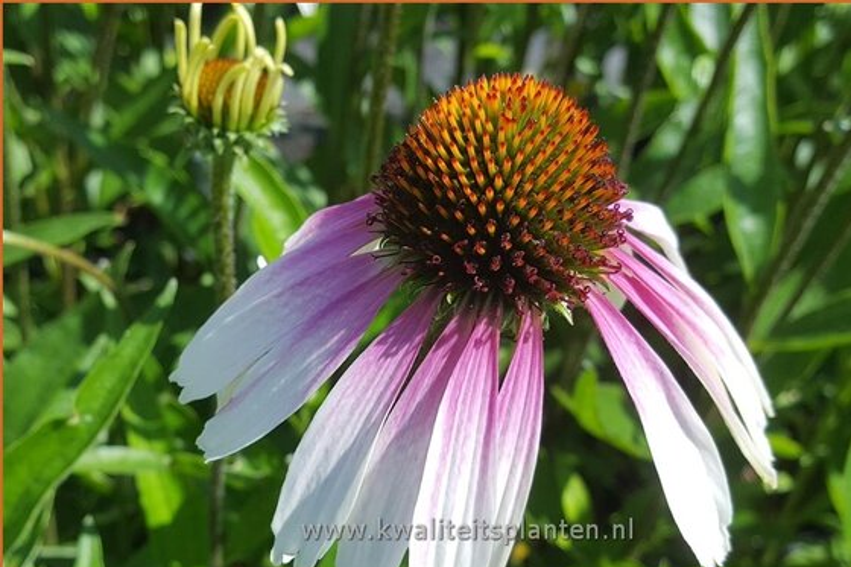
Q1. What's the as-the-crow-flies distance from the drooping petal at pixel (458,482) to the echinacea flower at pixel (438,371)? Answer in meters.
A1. 0.020 m.

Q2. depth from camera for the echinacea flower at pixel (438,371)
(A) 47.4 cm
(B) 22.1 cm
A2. B

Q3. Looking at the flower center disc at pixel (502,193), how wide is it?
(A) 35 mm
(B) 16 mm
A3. A

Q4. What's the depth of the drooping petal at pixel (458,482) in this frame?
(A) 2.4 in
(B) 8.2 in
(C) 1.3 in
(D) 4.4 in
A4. B

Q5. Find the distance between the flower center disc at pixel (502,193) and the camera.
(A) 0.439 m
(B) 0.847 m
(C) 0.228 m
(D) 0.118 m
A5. C

